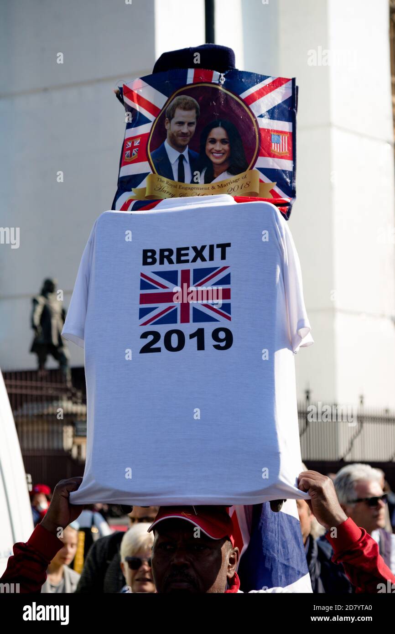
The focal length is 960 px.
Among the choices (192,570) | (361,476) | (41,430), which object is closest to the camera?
(192,570)

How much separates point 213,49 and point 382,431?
67.6 feet

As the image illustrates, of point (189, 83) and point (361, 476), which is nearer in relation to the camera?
point (189, 83)

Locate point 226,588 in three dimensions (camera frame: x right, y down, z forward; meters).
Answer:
(0.09, 0.87, 3.10)

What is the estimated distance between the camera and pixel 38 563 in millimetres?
2998

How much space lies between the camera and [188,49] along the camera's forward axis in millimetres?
3812

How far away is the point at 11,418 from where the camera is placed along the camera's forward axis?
3.56 metres

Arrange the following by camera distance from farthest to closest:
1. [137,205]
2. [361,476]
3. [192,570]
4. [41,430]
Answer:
1. [41,430]
2. [361,476]
3. [137,205]
4. [192,570]

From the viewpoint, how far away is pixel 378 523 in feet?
17.7

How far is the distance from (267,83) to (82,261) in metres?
1.02

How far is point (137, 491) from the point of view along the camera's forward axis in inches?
117

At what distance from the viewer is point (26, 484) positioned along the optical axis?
358cm

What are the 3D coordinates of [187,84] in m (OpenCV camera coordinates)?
(-0.04, -0.89, 3.69)

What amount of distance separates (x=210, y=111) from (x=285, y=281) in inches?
34.4

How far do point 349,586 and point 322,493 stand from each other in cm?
194

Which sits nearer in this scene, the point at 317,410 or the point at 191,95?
the point at 191,95

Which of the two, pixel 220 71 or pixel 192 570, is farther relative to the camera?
pixel 220 71

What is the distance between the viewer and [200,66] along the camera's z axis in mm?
3760

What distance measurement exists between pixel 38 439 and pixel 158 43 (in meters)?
9.40

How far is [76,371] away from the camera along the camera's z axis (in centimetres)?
2456

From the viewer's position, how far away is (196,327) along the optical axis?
3.09 metres

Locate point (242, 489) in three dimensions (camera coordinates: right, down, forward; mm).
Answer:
(136, 522, 2920)

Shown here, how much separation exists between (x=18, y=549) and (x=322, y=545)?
235 cm
